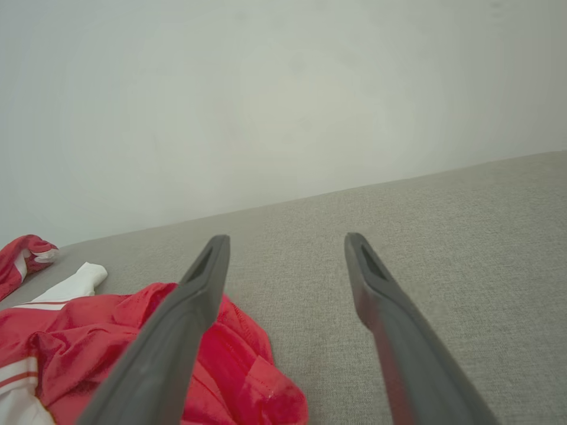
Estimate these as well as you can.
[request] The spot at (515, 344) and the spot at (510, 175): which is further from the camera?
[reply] the spot at (510, 175)
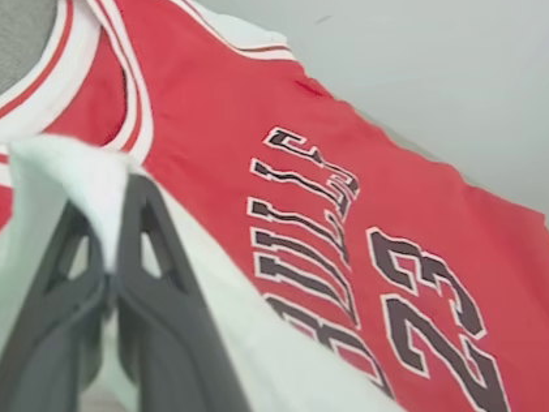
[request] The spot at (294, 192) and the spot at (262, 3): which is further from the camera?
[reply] the spot at (262, 3)
